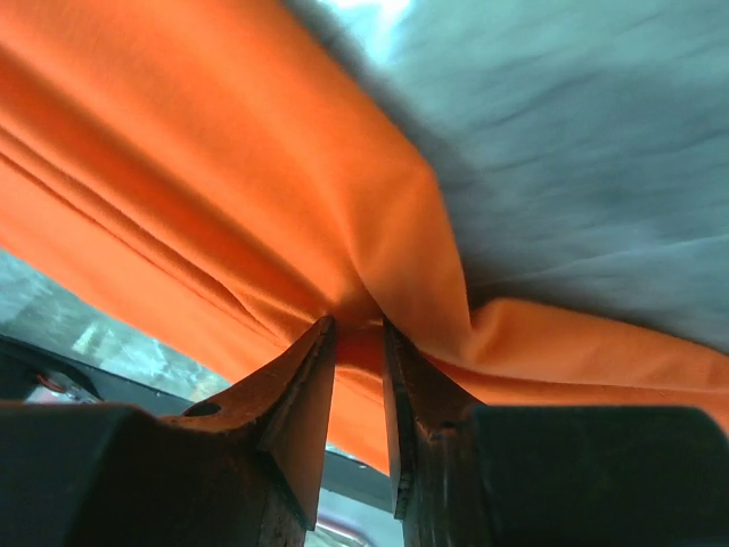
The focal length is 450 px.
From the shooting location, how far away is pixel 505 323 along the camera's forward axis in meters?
0.120

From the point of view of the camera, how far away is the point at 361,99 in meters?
0.087

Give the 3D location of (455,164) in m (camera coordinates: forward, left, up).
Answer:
(0.094, -0.017, 0.022)

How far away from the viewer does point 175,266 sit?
16.4 centimetres

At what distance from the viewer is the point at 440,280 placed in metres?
0.115

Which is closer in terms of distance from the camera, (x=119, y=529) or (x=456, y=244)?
(x=119, y=529)

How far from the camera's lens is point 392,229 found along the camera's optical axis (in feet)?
0.352

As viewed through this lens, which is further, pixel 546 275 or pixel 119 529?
pixel 546 275

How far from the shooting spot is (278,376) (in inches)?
3.69

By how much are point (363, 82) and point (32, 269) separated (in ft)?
0.793

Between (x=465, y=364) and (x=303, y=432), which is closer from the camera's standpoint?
(x=303, y=432)

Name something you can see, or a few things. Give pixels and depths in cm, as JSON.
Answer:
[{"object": "orange-red t-shirt", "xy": [227, 171], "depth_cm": 11.7}]

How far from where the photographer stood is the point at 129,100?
4.28 inches

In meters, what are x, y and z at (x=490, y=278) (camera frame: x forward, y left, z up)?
(0.117, -0.031, -0.002)

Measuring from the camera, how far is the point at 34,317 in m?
0.326

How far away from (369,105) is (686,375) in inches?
3.99

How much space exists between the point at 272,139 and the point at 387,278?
0.147 feet

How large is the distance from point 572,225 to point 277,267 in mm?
88
